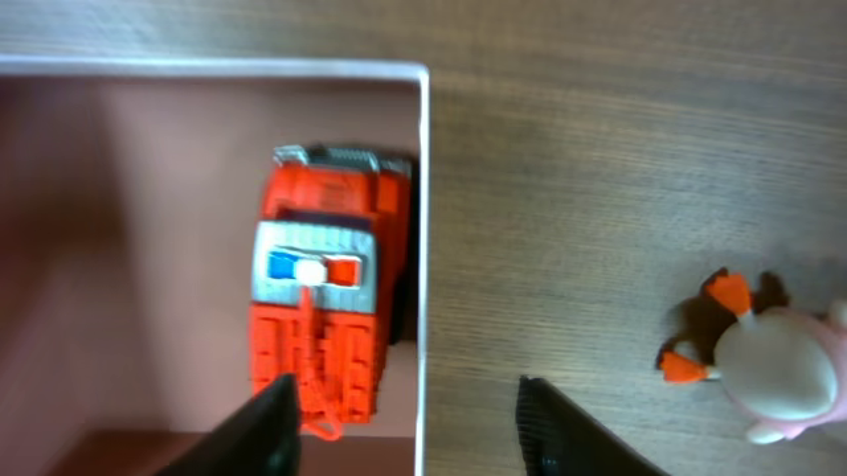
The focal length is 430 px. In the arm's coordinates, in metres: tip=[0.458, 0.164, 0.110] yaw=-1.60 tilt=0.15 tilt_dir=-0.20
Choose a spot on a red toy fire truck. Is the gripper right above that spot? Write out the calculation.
Red toy fire truck: at (331, 250)
Where the gripper would land: (414, 240)
Error right in the picture ≈ -0.027 m
Error up in the picture ≈ 0.016 m, after correcting for the viewing angle (in raw pixels, the point is below the landing spot)
Picture right, in the arm's axes = (cos(yaw), sin(yaw)) = (cos(-1.60), sin(-1.60)) = (-0.029, -1.000)
Picture up, in the arm's axes = (-sin(yaw), cos(yaw)) = (1.000, -0.029)
Move = error right × picture right + error up × picture up = -0.027 × (-0.029, -1.000) + 0.016 × (1.000, -0.029) = (0.017, 0.027) m
Target = tip + move = (0.458, 0.164) + (0.017, 0.027) = (0.475, 0.191) m
Length of the move = √(0.017² + 0.027²) = 0.032 m
Lined up (within 0.02 m)? 0.032 ≥ 0.02, so no
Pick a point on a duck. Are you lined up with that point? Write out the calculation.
Duck: at (777, 369)
Where the gripper would land: (414, 240)
Error right in the picture ≈ 0.162 m
Error up in the picture ≈ -0.049 m
Picture right, in the arm's axes = (cos(yaw), sin(yaw)) = (cos(-1.60), sin(-1.60)) = (-0.029, -1.000)
Picture up, in the arm's axes = (-sin(yaw), cos(yaw)) = (1.000, -0.029)
Move = error right × picture right + error up × picture up = 0.162 × (-0.029, -1.000) + (-0.049) × (1.000, -0.029) = (-0.054, -0.161) m
Target = tip + move = (0.458, 0.164) + (-0.054, -0.161) = (0.404, 0.003) m
Length of the move = √((-0.054)² + (-0.161)²) = 0.170 m
Lined up (within 0.02 m)? 0.170 ≥ 0.02, so no
